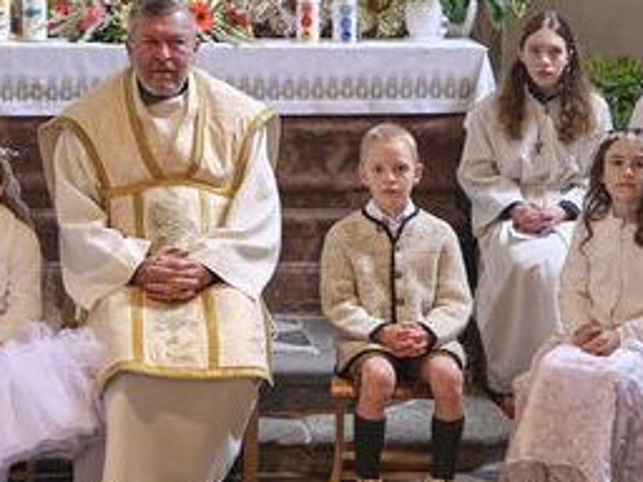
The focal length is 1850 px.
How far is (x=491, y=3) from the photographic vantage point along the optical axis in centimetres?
797

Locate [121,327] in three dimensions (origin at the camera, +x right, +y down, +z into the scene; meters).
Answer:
(-0.62, 0.27, 5.73)

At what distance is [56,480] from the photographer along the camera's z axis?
6.23 m

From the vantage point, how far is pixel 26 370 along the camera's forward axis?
5703 mm

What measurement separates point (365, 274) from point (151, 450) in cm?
92

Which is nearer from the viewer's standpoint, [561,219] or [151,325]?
[151,325]

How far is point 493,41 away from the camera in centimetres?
990

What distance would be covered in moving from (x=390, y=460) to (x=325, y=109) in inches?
75.7

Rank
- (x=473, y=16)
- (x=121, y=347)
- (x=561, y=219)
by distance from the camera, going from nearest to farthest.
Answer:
(x=121, y=347), (x=561, y=219), (x=473, y=16)

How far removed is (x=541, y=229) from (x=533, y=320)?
0.34 m

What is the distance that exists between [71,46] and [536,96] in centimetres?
184

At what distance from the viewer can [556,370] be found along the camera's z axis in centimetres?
573

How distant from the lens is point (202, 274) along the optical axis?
19.2ft

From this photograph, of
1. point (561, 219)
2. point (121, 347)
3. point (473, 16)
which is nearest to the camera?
point (121, 347)

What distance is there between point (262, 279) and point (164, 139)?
0.57 metres

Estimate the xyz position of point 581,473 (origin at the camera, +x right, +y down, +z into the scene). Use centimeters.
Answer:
(78, 70, 572)

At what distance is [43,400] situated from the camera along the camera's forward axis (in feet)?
18.5

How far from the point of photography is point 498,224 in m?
6.94

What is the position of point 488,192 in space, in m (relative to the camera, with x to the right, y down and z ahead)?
(0.62, -0.18, 6.96)

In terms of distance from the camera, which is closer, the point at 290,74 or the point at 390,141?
the point at 390,141

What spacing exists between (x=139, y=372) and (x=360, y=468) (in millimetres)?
756

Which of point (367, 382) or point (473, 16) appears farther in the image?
point (473, 16)

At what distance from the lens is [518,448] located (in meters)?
5.77
